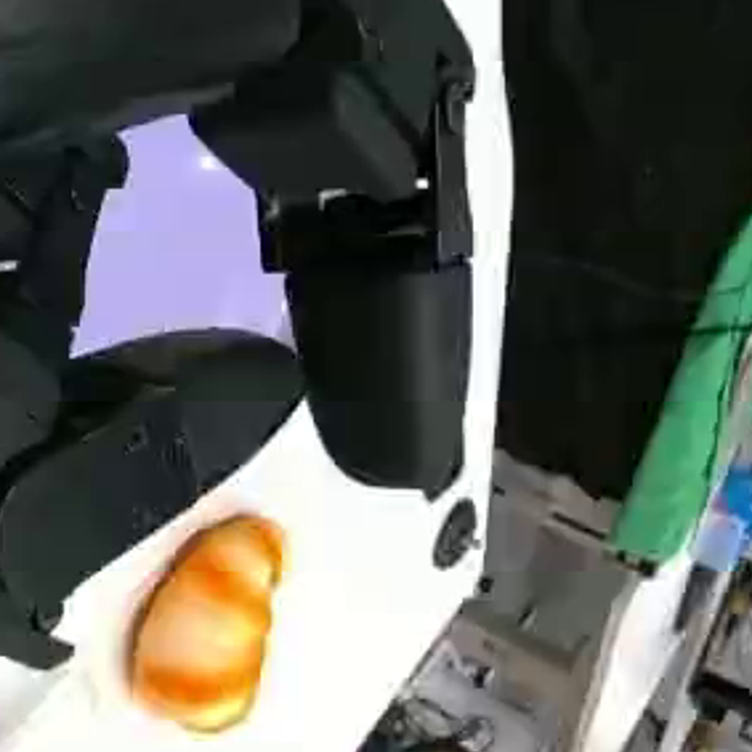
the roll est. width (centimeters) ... 6
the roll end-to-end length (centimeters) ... 9
